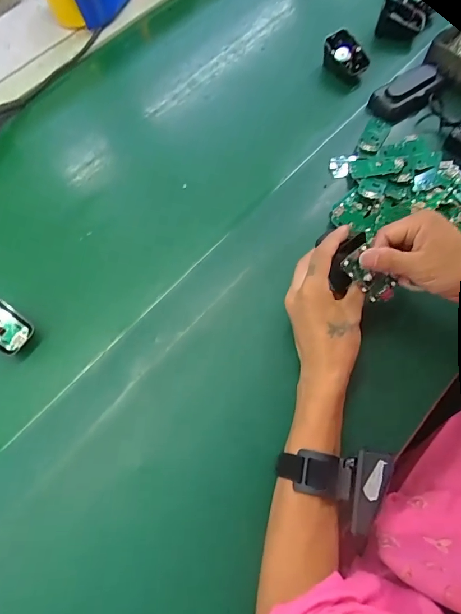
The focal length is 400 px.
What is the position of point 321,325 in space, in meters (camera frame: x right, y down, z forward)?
(0.086, 0.017, 0.380)

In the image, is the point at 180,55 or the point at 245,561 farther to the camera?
the point at 180,55

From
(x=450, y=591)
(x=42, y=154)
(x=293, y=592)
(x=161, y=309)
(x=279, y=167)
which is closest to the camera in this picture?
(x=450, y=591)

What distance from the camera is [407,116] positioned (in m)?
0.566

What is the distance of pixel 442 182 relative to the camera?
501 millimetres

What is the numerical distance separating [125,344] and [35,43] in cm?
58.6

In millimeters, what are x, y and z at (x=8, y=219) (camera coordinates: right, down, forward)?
(-359, -141, 652)

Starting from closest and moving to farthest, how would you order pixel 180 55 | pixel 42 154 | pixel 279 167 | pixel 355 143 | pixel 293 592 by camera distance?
pixel 293 592
pixel 355 143
pixel 42 154
pixel 180 55
pixel 279 167

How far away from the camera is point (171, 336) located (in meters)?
0.464

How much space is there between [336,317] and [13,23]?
706 millimetres

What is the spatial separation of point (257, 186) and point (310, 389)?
2.544 feet

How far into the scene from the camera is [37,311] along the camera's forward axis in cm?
74.5

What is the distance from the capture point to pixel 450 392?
42.9 cm

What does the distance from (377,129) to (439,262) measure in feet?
0.877

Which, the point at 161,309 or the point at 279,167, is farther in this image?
the point at 279,167

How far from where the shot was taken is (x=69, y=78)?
64.5cm

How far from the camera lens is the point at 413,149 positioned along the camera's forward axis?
52.9cm

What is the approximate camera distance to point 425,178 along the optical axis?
50.5 cm

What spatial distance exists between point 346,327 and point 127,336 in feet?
0.771

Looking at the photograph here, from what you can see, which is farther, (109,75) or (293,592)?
(109,75)

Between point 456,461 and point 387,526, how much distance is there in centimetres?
12.0

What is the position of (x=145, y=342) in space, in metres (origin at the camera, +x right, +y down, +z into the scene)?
(-0.096, 0.040, 0.456)

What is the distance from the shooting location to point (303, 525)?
330mm
